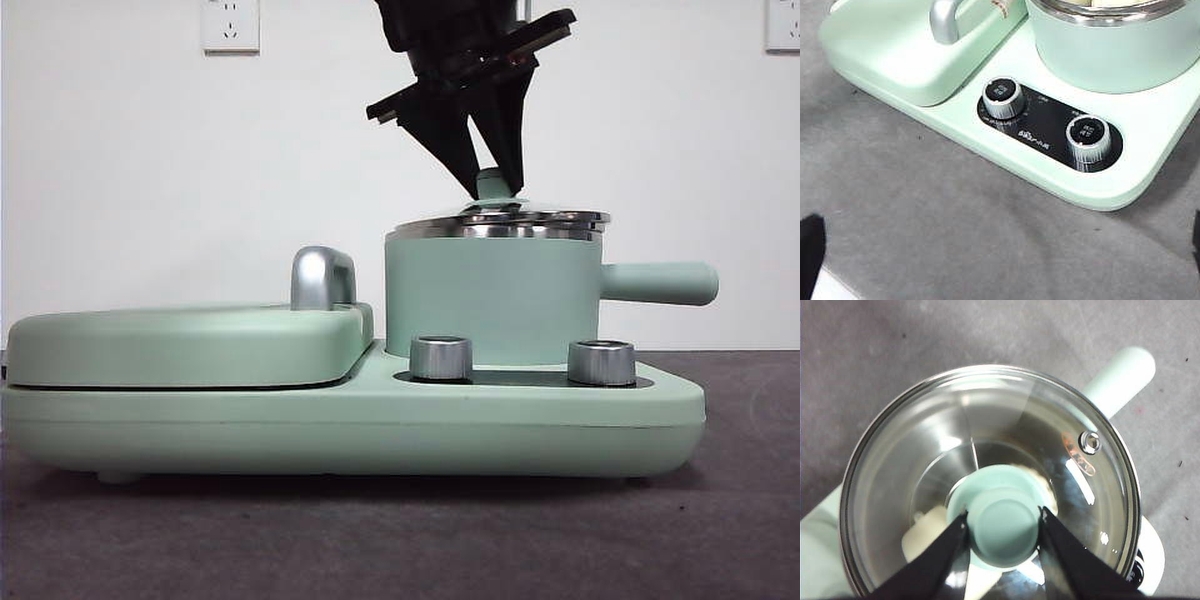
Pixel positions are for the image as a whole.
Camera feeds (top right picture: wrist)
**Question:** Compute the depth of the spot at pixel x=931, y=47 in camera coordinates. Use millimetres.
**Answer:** It's about 470 mm away.

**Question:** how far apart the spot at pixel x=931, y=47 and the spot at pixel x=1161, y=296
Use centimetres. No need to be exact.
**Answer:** I'd say 28 cm.

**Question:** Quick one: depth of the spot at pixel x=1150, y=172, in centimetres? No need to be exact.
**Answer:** It's 40 cm away.

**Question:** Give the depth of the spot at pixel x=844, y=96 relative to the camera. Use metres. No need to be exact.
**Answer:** About 0.59 m.

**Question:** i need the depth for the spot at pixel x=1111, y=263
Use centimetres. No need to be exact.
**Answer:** Close to 42 cm.

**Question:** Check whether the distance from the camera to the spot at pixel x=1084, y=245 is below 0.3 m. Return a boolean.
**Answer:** False

